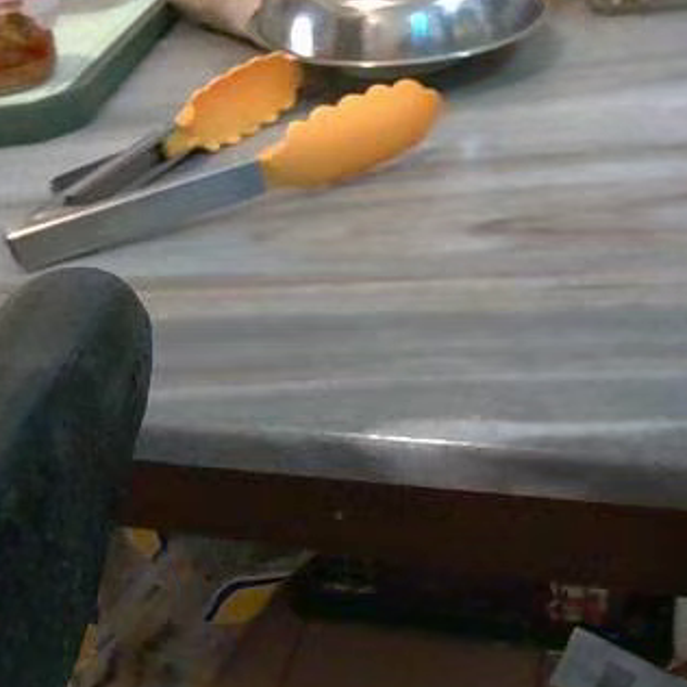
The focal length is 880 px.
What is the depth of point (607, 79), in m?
0.456
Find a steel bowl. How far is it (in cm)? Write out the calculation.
Pixel: (383, 3)
Edge pixels: (261, 4), (542, 4)
Size in pixels = 542 - 261 = 281 px
Actual size ≈ 15.7 cm
Distance = focal length × actual size / size in pixels = 880 × 15.7 / 281 = 49.2 cm
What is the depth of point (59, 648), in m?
0.074
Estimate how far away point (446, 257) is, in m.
0.320
